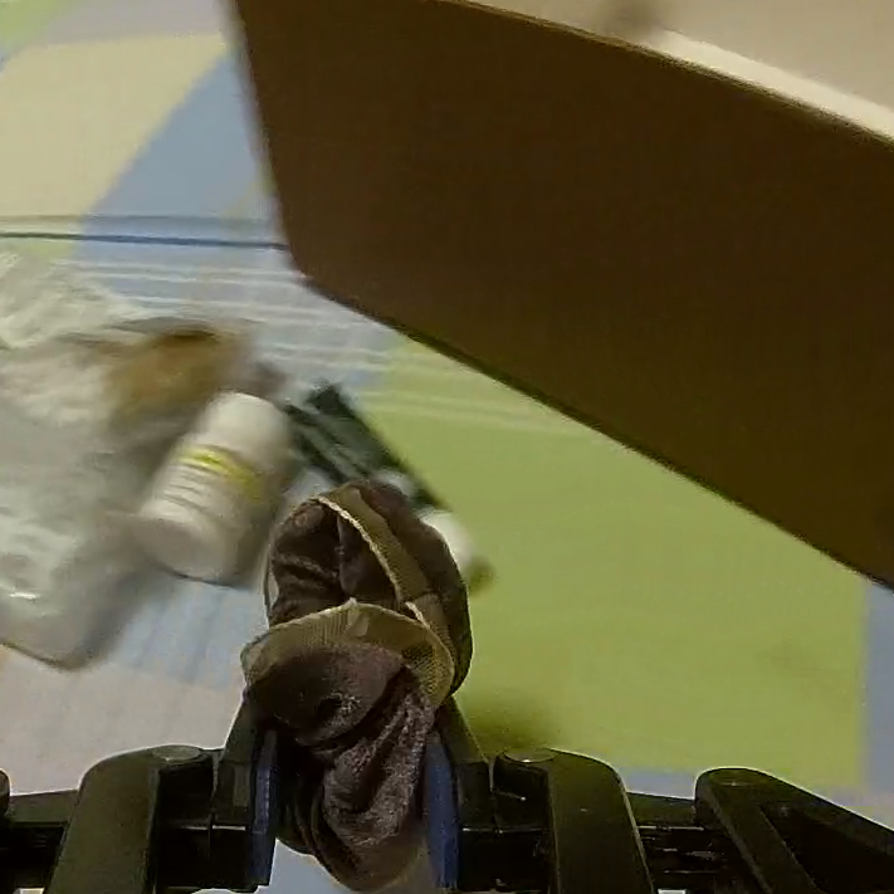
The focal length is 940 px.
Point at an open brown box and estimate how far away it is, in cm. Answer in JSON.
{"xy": [791, 325], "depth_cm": 18.2}
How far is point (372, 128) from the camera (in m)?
0.233
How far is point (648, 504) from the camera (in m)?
0.238
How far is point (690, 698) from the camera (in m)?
0.203
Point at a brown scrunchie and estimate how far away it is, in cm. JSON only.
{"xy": [366, 626], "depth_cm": 11.3}
